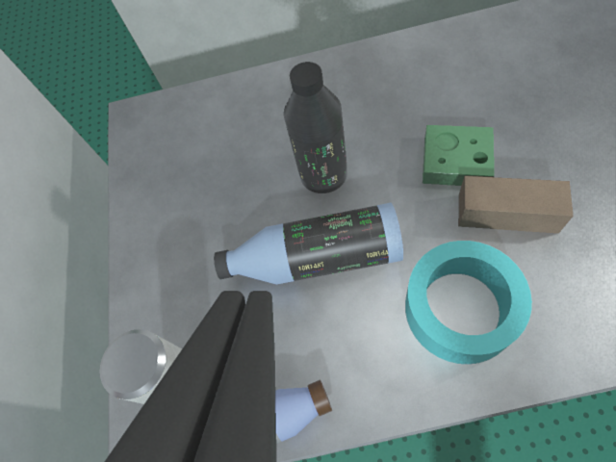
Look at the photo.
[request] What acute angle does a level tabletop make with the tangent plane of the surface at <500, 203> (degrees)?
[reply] about 0 deg
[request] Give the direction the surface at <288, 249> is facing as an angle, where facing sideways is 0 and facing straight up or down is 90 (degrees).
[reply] about 70 deg
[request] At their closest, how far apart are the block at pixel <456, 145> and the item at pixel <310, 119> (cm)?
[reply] about 8.9 centimetres
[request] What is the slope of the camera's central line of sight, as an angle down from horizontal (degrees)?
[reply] about 63 deg
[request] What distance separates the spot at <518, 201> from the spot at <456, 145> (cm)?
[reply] about 10.3 centimetres
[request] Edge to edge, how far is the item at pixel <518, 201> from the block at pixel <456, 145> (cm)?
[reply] about 1.3 centimetres
